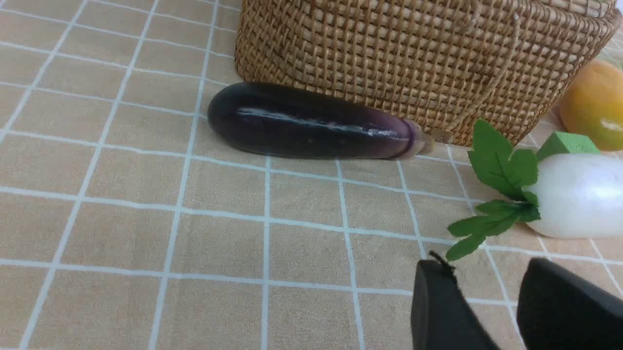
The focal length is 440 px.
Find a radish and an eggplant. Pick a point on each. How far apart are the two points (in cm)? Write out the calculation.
Radish: pixel (579, 194), depth ≈ 27.1 cm
Eggplant: pixel (311, 121), depth ≈ 27.0 cm
Gap in the image plane ≈ 17.0 cm
Depth gap = 27.1 - 27.0 = 0.1 cm
Distance = √(gap in the image plane² + depth gap²) = √(17.0² + 0.1²) = 17.0 cm
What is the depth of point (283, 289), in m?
0.22
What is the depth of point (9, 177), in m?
0.22
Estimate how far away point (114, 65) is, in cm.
29.7
